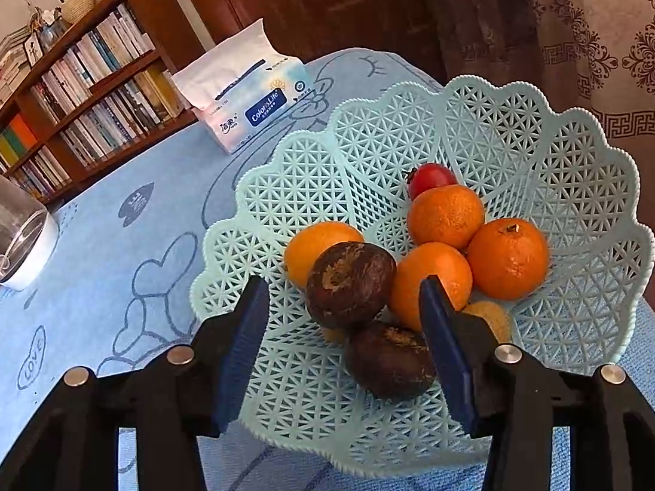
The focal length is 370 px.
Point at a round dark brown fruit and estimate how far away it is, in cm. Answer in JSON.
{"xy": [389, 360], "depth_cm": 12.9}
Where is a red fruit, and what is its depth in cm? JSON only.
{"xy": [426, 177], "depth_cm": 20.6}
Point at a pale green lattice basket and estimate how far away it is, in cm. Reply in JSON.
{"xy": [535, 163], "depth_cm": 18.3}
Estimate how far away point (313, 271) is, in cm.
16.1
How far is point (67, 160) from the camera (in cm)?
137.4
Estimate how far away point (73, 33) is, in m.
0.96
